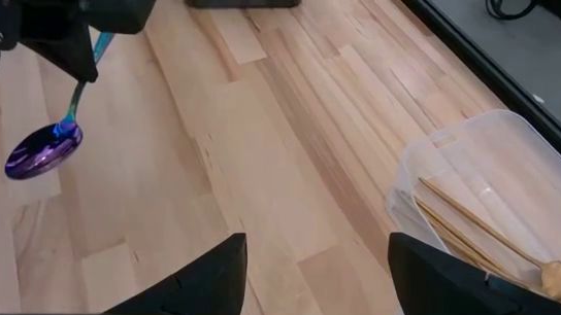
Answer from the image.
### Depth to the iridescent spoon, please.
0.251 meters

### The iridescent spoon, relative to the gripper: left side or right side?
left

